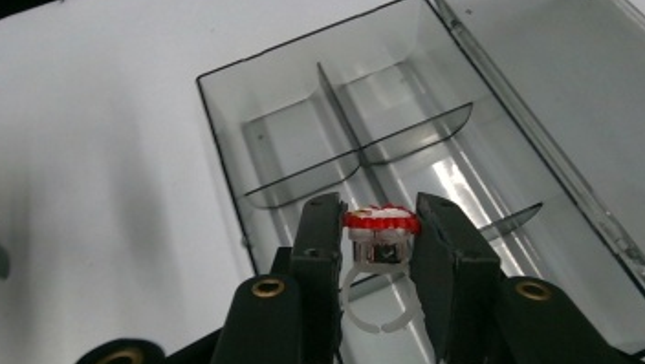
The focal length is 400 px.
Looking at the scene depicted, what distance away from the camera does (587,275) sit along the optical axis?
6.30 inches

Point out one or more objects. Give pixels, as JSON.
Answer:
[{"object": "red-topped plastic ring", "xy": [380, 242]}, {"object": "clear divided box", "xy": [426, 160]}]

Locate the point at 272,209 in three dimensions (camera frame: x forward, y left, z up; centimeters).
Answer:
(21.2, 2.6, -1.5)

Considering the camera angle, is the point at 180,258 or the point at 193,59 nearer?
the point at 180,258

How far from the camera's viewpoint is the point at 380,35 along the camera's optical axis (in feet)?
0.720

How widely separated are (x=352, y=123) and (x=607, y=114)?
13.5 cm

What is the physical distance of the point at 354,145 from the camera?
0.212m

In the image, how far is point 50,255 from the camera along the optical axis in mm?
221

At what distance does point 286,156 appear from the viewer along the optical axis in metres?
0.226

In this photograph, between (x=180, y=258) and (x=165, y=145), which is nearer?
(x=180, y=258)

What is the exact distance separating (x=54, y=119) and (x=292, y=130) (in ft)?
0.528

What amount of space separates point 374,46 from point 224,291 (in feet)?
0.507

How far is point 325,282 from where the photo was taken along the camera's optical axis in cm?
7.1

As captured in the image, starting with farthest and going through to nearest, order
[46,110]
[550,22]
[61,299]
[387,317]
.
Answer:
[46,110] > [550,22] > [61,299] > [387,317]

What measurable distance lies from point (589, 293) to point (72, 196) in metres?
0.271

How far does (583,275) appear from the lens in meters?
0.162

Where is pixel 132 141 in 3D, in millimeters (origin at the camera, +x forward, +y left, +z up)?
(248, 116, 25)

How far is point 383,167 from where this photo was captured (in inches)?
8.29
